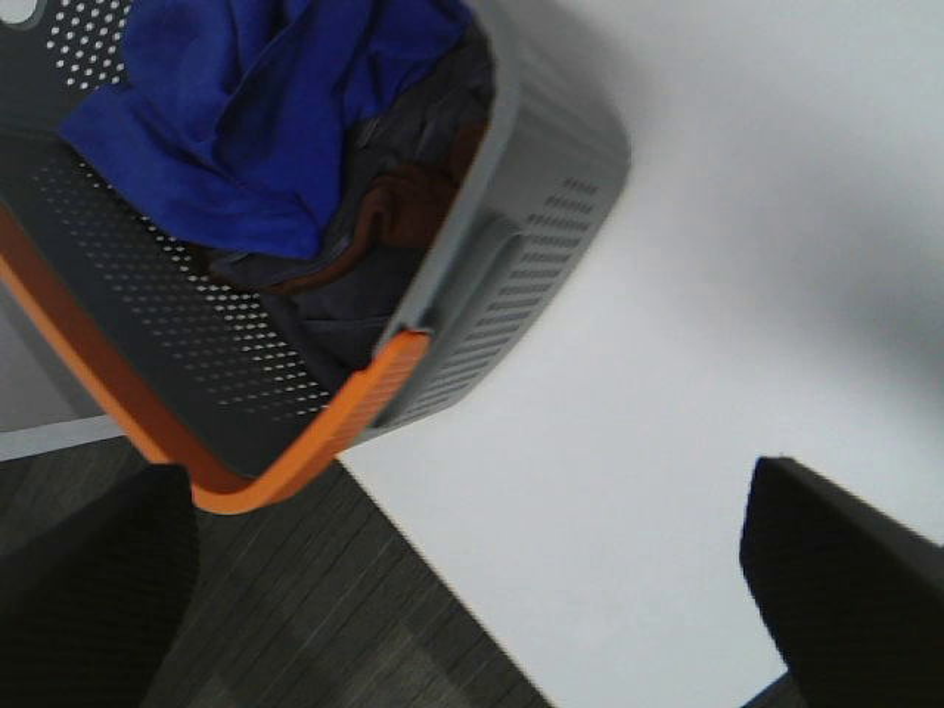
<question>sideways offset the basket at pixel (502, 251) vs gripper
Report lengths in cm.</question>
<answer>From here, 1.8 cm to the right.</answer>
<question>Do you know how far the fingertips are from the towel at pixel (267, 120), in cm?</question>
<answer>My estimate: 37.1 cm.</answer>
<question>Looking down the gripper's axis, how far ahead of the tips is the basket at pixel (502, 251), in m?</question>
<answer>0.212 m forward.</answer>
